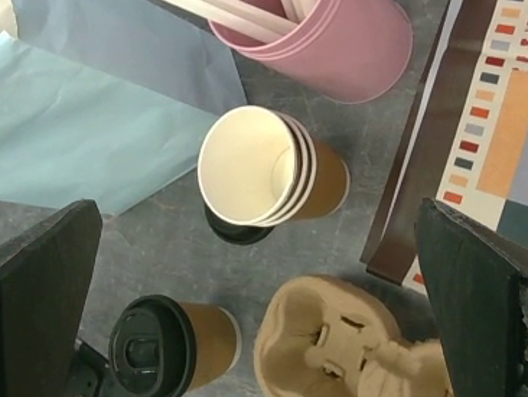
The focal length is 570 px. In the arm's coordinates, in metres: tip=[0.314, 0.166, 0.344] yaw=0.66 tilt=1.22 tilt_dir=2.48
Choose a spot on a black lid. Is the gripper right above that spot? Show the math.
Black lid: at (153, 342)
Going straight down, the gripper lands at: (504, 264)
Error right in the picture ~ -0.255 m
Error up in the picture ~ -0.058 m
Picture right, in the arm's axes = (cos(yaw), sin(yaw)) = (cos(0.66), sin(0.66)) = (0.790, 0.613)
Picture up, in the arm's axes = (-sin(yaw), cos(yaw)) = (-0.613, 0.790)
Move = error right * picture right + error up * picture up = -0.255 * (0.790, 0.613) + (-0.058) * (-0.613, 0.790) = (-0.166, -0.202) m
Goal = tip + move = (0.314, 0.166) + (-0.166, -0.202) = (0.148, -0.036) m
Distance to move = sqrt((-0.166)**2 + (-0.202)**2) = 0.261 m
Lined up (within 0.02 m)? 0.261 >= 0.02, so no
